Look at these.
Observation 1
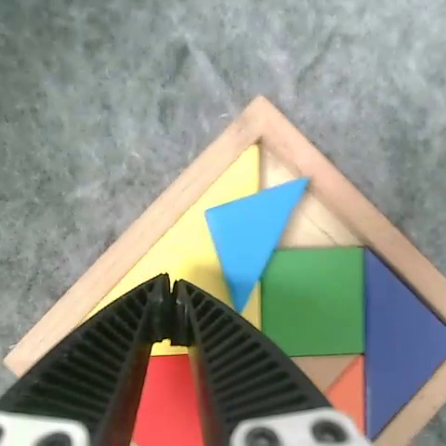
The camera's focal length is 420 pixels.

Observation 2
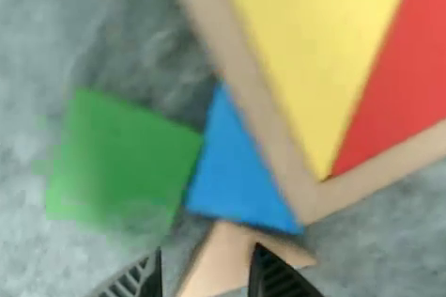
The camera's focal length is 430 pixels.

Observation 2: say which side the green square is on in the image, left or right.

Left

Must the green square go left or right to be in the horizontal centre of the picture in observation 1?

Left

